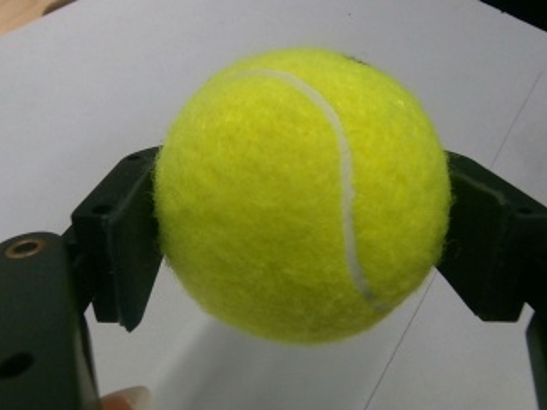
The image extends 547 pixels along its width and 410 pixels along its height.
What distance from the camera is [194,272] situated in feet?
0.281

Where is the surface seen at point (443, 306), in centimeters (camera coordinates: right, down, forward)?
(8.3, 5.0, 18.2)

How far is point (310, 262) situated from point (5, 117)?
0.211 meters

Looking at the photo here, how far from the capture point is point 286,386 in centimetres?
15.2

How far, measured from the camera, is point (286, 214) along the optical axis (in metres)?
0.073

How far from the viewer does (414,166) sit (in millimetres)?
78

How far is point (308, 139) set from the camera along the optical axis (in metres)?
0.072

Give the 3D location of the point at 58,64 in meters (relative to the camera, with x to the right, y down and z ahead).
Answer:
(-0.136, -0.089, 0.230)

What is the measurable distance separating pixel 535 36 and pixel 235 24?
0.257 meters

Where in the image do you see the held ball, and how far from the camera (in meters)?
[303,193], 0.072 meters

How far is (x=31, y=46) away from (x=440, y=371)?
0.979 feet

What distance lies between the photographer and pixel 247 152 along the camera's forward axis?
0.073m

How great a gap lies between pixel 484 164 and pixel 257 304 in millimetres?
213

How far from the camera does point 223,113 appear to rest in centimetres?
7.6

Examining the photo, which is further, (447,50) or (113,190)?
(447,50)

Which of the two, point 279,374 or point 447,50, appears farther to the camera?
point 447,50

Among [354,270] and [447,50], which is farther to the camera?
[447,50]

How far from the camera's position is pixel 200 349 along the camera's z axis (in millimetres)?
155
